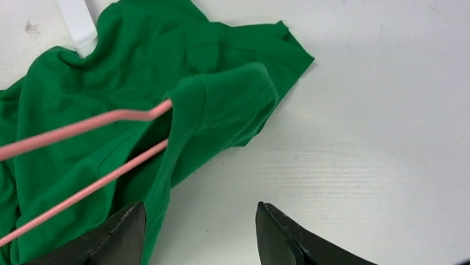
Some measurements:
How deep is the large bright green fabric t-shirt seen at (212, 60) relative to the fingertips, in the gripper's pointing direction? The large bright green fabric t-shirt seen at (212, 60) is 221 mm ahead.
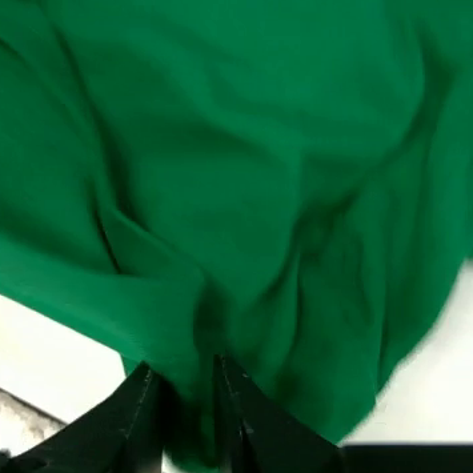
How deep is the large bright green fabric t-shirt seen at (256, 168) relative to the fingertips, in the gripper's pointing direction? The large bright green fabric t-shirt seen at (256, 168) is 67 mm ahead.
